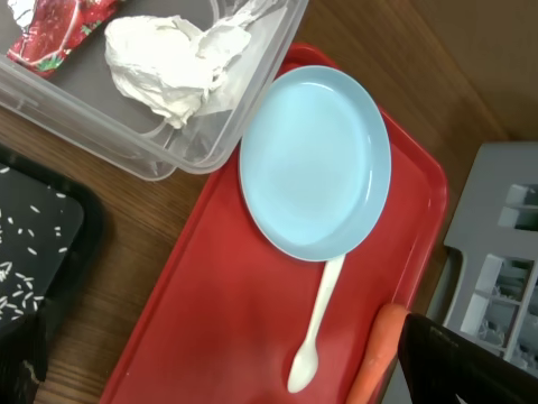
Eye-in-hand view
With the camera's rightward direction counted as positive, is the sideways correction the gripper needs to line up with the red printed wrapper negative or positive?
negative
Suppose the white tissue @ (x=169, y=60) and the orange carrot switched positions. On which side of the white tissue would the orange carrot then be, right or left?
left
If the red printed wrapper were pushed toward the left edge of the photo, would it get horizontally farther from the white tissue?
yes
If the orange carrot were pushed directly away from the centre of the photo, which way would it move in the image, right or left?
right
